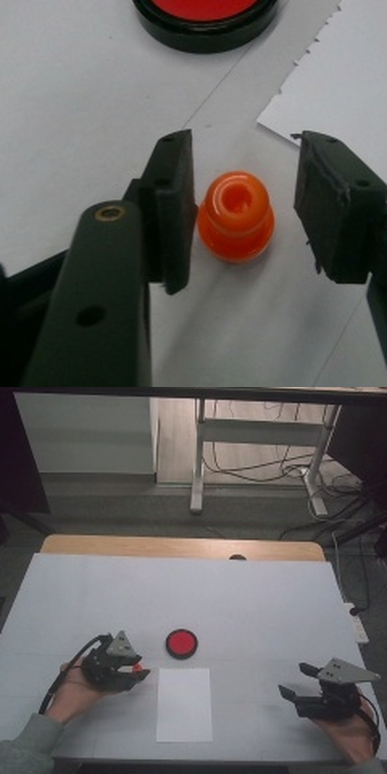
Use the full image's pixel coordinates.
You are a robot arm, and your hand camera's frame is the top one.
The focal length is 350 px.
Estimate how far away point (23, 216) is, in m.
0.129
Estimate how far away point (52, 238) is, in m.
0.127
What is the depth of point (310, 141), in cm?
9.9
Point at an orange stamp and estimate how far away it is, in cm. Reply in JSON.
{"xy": [238, 216], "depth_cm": 9.7}
